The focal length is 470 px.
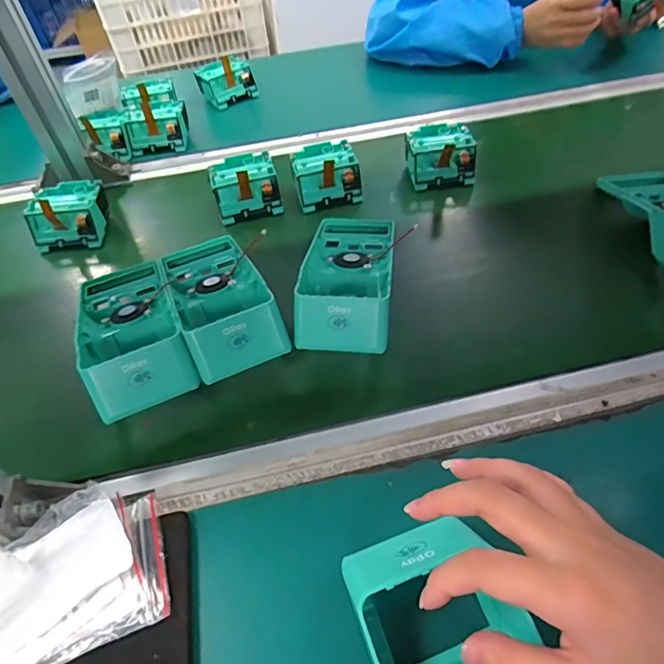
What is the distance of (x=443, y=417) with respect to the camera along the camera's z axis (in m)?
0.368

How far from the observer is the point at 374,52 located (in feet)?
2.536

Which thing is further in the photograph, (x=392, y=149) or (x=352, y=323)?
(x=392, y=149)

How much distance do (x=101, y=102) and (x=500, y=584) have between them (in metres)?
0.728

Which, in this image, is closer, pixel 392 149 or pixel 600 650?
pixel 600 650

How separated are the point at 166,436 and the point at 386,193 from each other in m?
0.371

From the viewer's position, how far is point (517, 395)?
1.234 ft

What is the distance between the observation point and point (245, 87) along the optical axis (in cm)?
72.7

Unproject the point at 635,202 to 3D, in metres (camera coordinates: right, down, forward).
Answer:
(0.311, -0.132, 0.482)

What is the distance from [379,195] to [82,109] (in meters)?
0.429

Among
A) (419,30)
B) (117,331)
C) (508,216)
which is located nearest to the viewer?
(117,331)

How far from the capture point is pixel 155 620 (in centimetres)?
27.6

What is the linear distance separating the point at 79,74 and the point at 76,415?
1.498 ft

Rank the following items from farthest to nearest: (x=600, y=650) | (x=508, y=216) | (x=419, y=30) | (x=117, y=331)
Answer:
(x=419, y=30)
(x=508, y=216)
(x=117, y=331)
(x=600, y=650)

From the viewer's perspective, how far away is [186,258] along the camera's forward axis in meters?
0.505

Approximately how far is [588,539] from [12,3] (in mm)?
645

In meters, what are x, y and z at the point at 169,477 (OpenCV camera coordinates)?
(-0.120, 0.107, 0.348)

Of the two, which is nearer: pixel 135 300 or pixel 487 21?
pixel 135 300

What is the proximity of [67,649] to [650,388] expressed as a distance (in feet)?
1.433

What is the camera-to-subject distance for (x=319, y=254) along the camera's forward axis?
0.479 m

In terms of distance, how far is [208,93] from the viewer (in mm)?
709

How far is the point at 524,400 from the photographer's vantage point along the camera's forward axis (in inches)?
14.62

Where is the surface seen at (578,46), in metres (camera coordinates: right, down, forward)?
(0.369, -0.426, 0.705)
